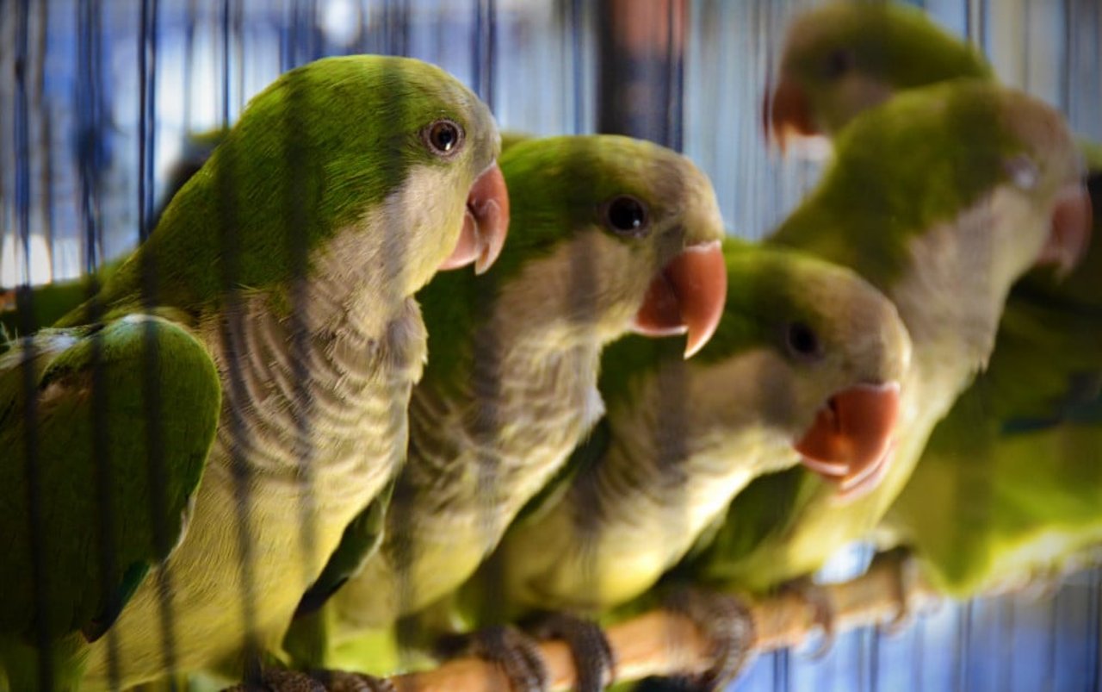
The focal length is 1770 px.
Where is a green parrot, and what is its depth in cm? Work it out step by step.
Position in the image: (534, 357)
Endpoints: (344, 661), (665, 149)
Size in pixels = sqrt((665 - 344)^2 + (661 - 149)^2) = 604 px
Real size ≈ 12.0 cm
Depth = focal length * real size / size in pixels = 1770 * 12.0 / 604 = 35.2 cm
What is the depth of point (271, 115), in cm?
31.9
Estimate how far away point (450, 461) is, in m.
0.350
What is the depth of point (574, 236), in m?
0.350
